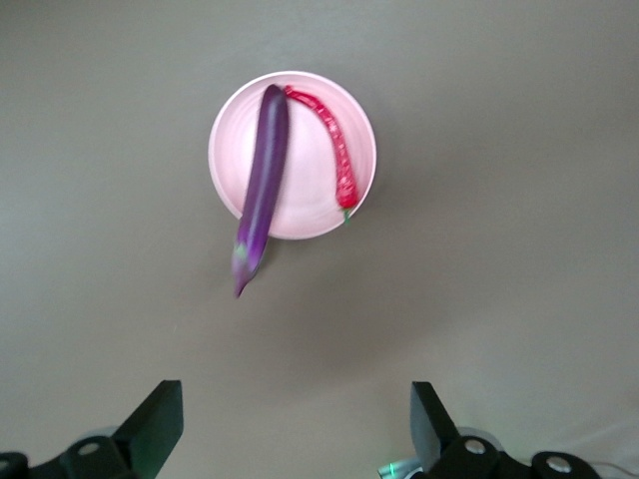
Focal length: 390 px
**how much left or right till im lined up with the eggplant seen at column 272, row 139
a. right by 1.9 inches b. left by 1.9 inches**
b

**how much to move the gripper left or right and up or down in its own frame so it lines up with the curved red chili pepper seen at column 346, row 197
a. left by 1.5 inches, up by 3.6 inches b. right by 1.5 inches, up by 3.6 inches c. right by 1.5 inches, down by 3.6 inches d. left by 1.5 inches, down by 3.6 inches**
b

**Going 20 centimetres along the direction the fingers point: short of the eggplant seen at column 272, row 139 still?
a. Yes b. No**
a

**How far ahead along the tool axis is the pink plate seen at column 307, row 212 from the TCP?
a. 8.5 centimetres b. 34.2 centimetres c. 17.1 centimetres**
b

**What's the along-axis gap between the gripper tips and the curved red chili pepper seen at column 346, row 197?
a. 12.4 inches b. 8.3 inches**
a

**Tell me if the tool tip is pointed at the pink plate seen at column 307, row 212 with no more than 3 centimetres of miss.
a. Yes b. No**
b

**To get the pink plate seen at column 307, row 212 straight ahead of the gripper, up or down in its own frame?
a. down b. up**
b

